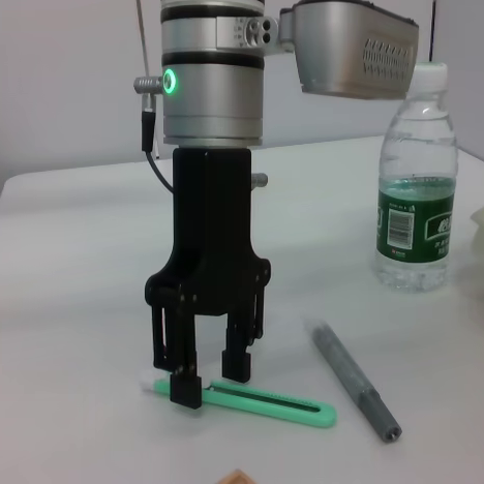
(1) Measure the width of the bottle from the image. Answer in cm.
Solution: The bottle has a width of 5.9 cm.
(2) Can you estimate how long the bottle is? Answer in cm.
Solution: From one end to the other, the bottle is roughly 18.0 cm.
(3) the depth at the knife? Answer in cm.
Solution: From the viewpoint of this photo, the knife is 38.6 cm away.
